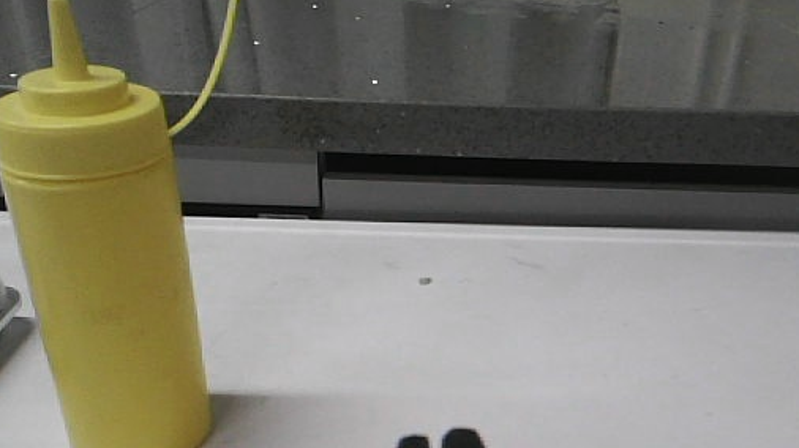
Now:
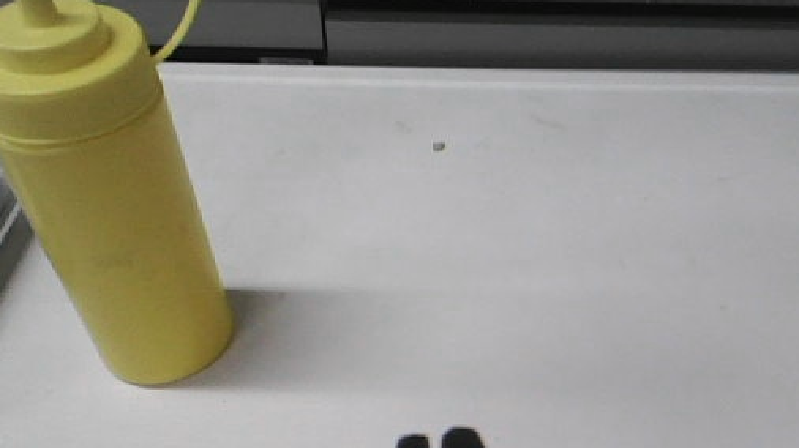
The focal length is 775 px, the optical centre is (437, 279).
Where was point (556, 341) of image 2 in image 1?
[545, 440]
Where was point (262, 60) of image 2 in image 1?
[261, 215]
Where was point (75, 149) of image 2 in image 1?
[84, 187]
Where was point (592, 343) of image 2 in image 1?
[582, 442]
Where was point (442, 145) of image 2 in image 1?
[429, 280]
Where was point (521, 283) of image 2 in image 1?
[508, 390]
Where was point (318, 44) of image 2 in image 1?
[314, 202]
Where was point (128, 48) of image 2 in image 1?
[147, 105]
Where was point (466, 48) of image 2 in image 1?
[451, 205]
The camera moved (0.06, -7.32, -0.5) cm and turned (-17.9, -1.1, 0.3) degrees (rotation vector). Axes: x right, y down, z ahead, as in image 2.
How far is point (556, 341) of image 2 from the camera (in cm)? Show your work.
In image 1: (545, 440)
Lens distortion: small
Without the rotation = (545, 440) rotated by (17.9, 1.1, -0.3) degrees = (559, 195)
Parallax in y = 195 − 341 = -146 px
Pixels from centre = 195 − 279 = -84 px
Depth = (focal length × move down − pixels from centre × move ahead) / parallax = (775 × (-7.32) − (-84) × (-0.5)) / (-146) = (-5673 − 42) / (-146) = -5715 / (-146) = 39.1 cm
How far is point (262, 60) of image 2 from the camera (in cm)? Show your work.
In image 1: (261, 215)
Lens distortion: small
Without the rotation = (261, 215) rotated by (17.9, 1.1, -0.3) degrees = (262, -42)
Parallax in y = -42 − 60 = -102 px
Pixels from centre = -42 − 279 = -321 px
Depth = (focal length × move down − pixels from centre × move ahead) / parallax = (775 × (-7.32) − (-321) × (-0.5)) / (-102) = (-5673 − 160.5) / (-102) = -5833.5 / (-102) = 57.2 cm
